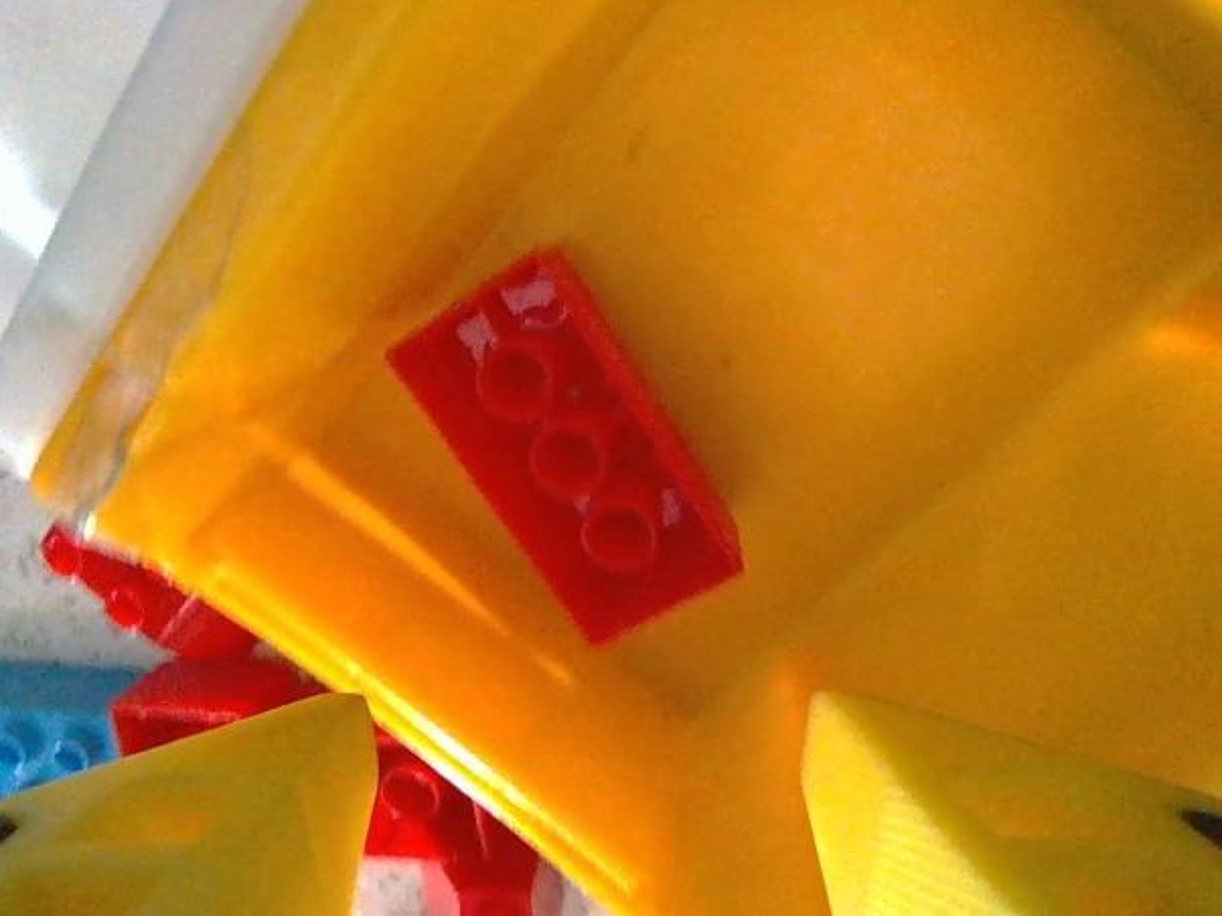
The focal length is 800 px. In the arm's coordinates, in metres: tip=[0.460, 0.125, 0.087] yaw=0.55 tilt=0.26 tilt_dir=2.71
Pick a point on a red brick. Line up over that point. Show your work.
Red brick: at (570, 467)
Where the gripper would land: (624, 580)
Error right in the picture ≈ -0.010 m
Error up in the picture ≈ 0.019 m
Picture right, in the arm's axes = (cos(yaw), sin(yaw)) = (cos(0.55), sin(0.55)) = (0.853, 0.523)
Picture up, in the arm's axes = (-sin(yaw), cos(yaw)) = (-0.523, 0.853)
Move = error right * picture right + error up * picture up = -0.010 * (0.853, 0.523) + 0.019 * (-0.523, 0.853) = (-0.018, 0.011) m
Target = tip + move = (0.460, 0.125) + (-0.018, 0.011) = (0.442, 0.136) m
Length of the move = sqrt((-0.018)^2 + 0.011^2) = 0.021 m
Lined up before moving (within 0.02 m)? 0.021 >= 0.02, so no
